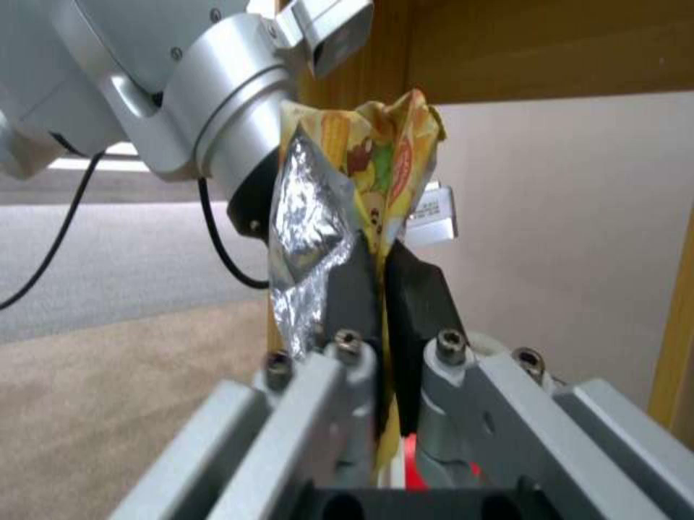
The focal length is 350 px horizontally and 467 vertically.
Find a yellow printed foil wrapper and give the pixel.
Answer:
[361,173]

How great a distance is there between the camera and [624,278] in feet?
2.592

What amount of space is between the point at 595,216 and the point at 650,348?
245 millimetres

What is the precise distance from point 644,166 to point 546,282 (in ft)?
0.956

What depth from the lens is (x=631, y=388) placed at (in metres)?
0.799

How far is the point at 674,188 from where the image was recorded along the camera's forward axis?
0.713 metres

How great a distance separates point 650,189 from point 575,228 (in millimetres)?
160

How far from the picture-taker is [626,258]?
0.786 meters

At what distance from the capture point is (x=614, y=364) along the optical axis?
0.821 metres

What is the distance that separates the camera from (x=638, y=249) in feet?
2.514

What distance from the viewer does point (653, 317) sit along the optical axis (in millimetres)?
756

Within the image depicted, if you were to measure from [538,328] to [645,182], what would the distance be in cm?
36.1

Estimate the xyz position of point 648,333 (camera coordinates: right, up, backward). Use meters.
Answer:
(0.660, -0.120, -0.765)

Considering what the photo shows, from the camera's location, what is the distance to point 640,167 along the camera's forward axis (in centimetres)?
75.6

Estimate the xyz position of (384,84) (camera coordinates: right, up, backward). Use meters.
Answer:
(0.090, 0.324, -0.859)

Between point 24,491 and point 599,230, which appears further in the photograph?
point 599,230
